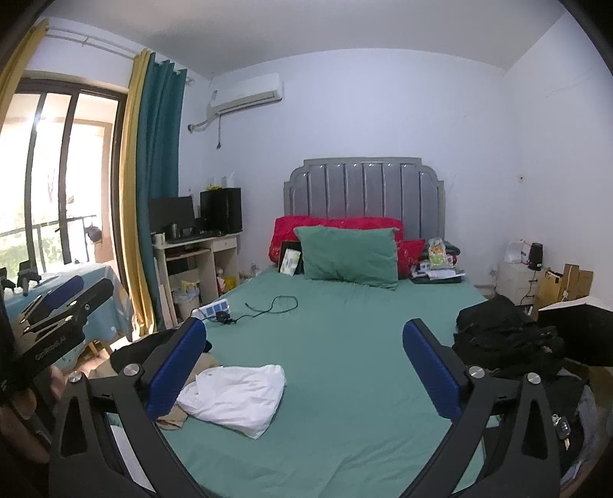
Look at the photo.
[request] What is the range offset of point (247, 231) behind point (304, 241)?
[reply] 0.78 metres
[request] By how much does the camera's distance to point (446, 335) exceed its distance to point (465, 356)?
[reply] 0.19 metres
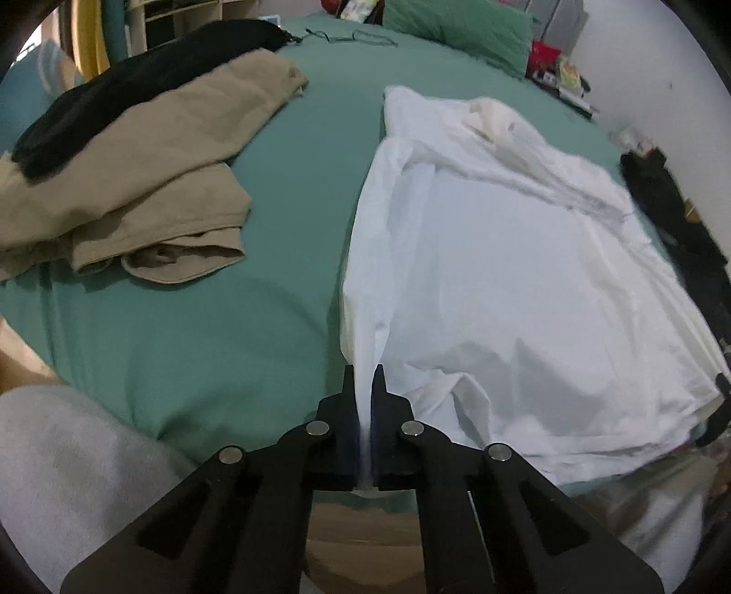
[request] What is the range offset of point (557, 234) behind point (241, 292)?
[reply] 0.08 metres
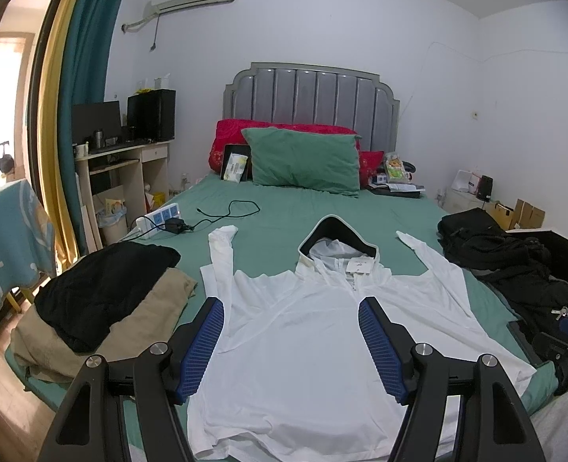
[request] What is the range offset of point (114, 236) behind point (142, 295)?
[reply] 1.05 metres
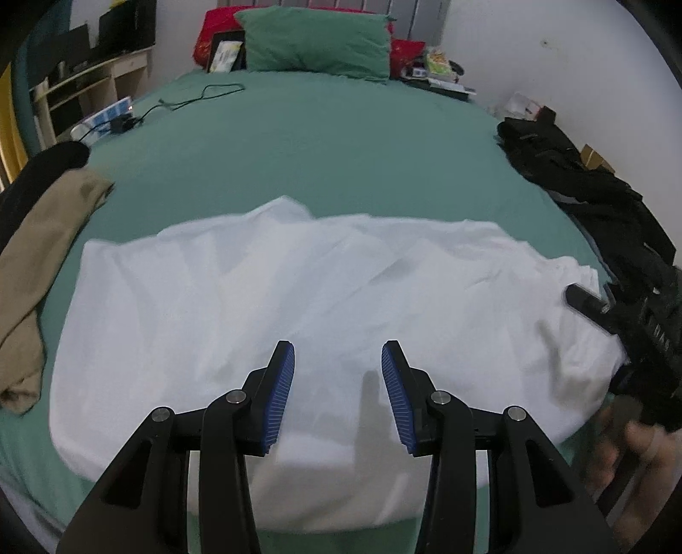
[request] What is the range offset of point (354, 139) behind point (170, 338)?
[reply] 0.25 metres
